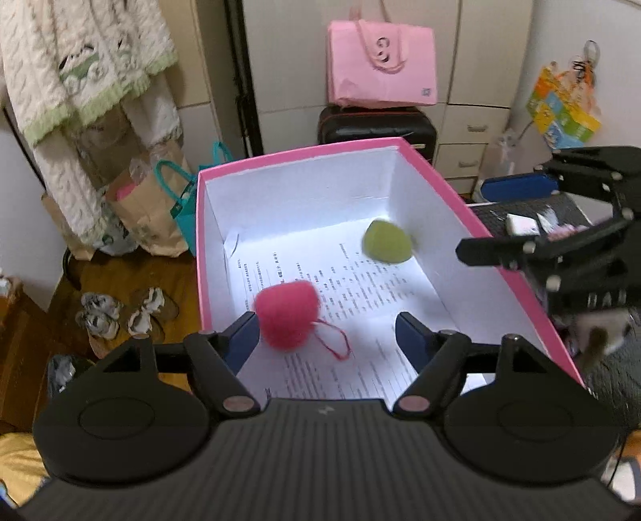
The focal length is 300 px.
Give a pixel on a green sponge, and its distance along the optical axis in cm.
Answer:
(386, 242), 31.4 centimeters
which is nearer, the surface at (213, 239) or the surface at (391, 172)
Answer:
The surface at (213, 239).
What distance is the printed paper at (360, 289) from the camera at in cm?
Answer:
Roughly 29.5 centimeters.
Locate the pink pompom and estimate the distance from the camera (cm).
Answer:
(287, 316), 24.5 centimeters
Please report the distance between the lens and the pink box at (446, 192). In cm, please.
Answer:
Roughly 24.1 centimeters.
